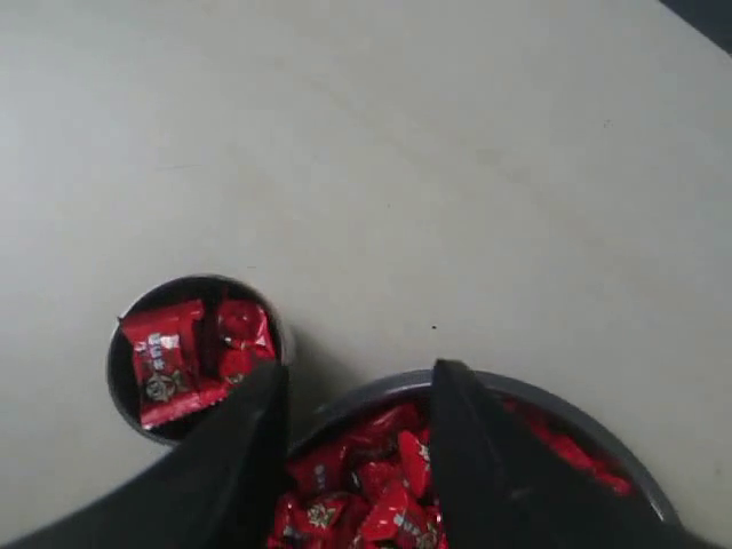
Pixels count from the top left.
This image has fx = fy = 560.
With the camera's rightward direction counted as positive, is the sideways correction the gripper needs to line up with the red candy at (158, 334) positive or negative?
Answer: negative
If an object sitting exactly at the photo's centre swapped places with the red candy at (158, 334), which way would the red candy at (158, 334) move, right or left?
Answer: right
